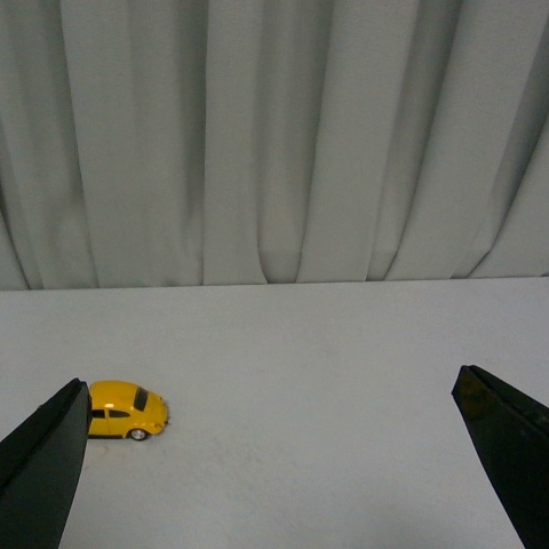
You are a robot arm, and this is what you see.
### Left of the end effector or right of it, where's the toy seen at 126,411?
Left.

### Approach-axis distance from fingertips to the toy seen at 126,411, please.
About 18.4 centimetres.

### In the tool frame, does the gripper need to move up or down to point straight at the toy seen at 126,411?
Down.

